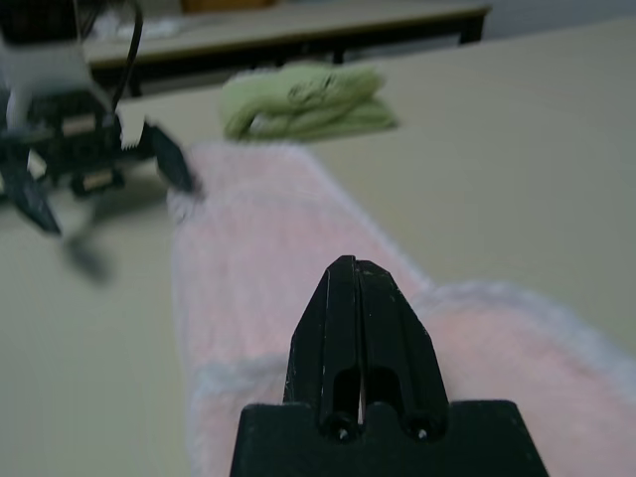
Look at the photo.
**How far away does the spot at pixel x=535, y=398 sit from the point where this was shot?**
Approximately 14.9 cm.

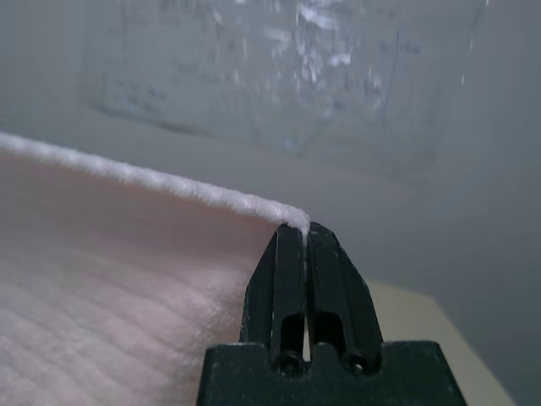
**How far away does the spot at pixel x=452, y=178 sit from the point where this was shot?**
Approximately 118.5 cm.

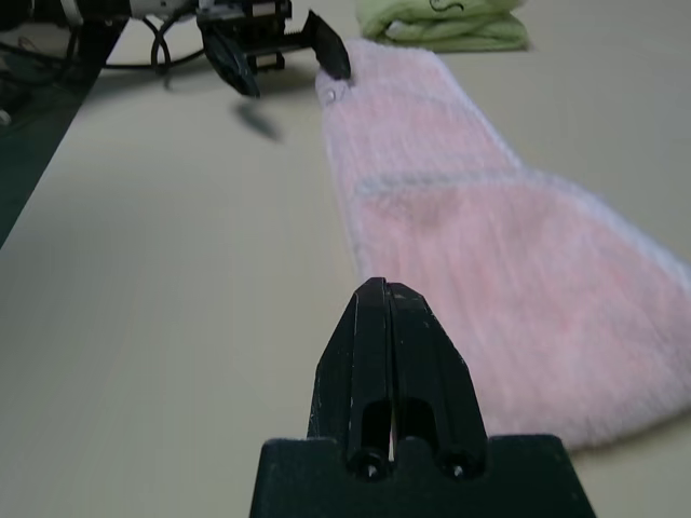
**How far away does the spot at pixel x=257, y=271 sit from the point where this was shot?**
Approximately 23.0 cm.

